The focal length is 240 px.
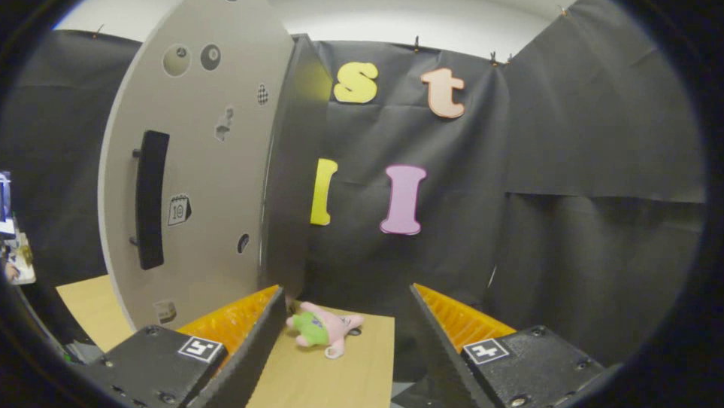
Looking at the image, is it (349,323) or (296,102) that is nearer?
(296,102)

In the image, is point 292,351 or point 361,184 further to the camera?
point 361,184

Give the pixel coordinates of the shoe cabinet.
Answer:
(203, 170)

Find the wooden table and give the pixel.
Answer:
(324, 396)

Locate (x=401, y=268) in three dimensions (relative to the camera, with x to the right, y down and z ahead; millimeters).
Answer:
(171, 311, 984)

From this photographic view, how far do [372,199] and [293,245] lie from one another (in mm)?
429

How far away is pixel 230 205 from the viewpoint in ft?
1.230

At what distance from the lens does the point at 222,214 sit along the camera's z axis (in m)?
0.355

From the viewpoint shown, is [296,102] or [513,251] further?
[513,251]

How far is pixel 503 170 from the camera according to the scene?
0.898 meters

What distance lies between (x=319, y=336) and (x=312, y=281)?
0.484 metres

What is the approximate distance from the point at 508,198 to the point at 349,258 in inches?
29.04

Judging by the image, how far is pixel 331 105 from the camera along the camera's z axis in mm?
997

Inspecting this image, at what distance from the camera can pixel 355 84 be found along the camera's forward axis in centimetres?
97.3

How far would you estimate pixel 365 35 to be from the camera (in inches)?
39.13

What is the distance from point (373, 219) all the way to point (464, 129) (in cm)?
58.0

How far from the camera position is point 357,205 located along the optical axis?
0.999 metres

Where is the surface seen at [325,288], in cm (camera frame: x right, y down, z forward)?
(-16.0, 44.7, 104.2)

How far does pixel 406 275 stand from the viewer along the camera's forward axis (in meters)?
0.983
